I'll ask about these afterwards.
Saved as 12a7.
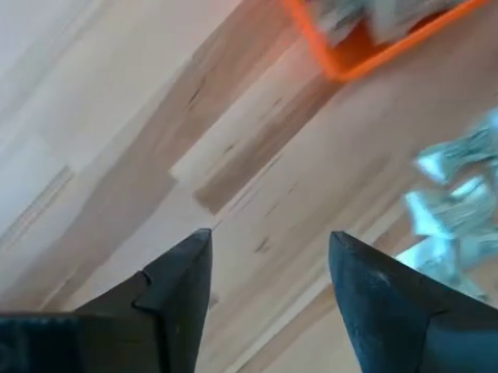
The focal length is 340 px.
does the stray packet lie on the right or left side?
right

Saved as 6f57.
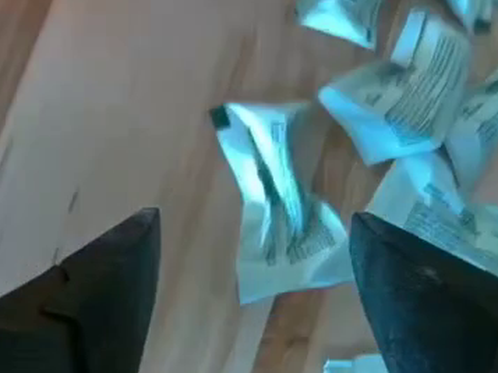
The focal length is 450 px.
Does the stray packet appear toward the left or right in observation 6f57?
right

